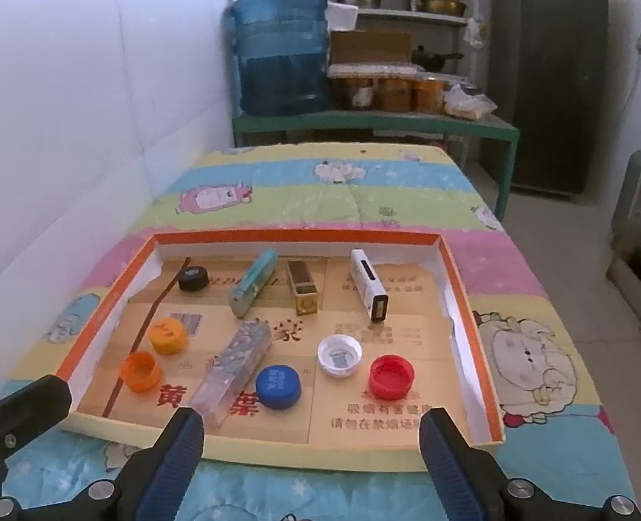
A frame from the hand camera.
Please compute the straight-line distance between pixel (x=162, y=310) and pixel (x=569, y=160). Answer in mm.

2252

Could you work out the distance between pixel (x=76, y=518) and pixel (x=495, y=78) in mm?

2260

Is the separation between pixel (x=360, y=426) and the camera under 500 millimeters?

Yes

